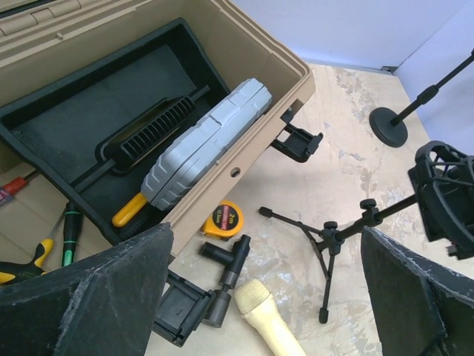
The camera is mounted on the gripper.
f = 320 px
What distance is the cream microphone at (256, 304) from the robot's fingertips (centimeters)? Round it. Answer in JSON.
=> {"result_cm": 29}
